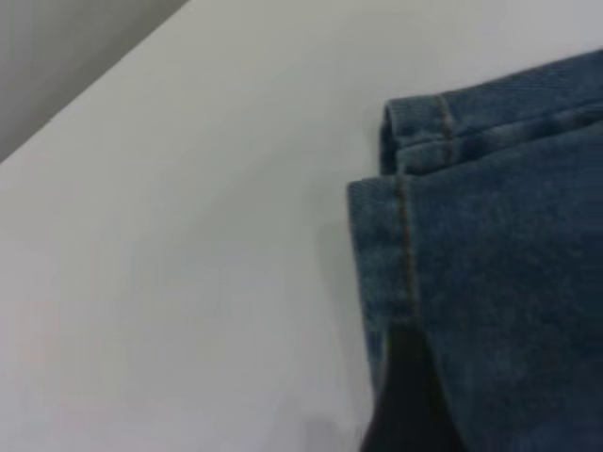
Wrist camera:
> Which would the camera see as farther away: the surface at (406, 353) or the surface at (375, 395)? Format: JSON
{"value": "surface at (375, 395)"}
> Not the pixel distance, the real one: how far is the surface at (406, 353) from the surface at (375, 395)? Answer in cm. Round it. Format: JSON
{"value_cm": 4}
